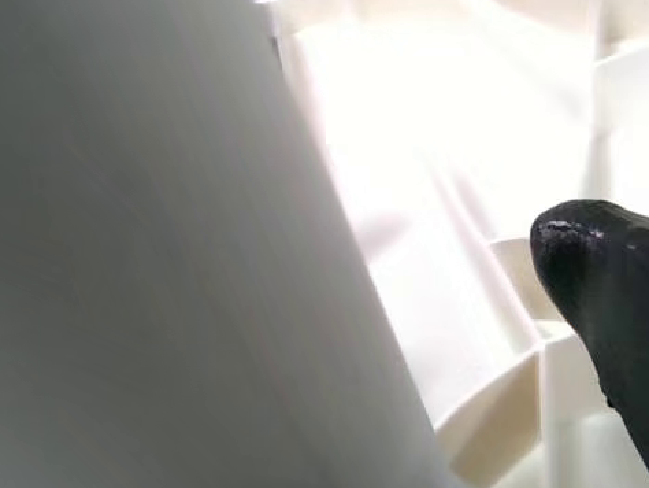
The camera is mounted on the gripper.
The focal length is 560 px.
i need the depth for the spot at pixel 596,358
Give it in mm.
84 millimetres.
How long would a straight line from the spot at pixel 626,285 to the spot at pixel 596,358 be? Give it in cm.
1.4 centimetres.
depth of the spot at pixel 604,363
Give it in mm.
82 millimetres.
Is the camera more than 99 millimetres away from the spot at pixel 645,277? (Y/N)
N.
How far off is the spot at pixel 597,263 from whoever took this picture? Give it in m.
0.083 metres.
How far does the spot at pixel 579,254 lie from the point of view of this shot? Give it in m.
0.087 metres.
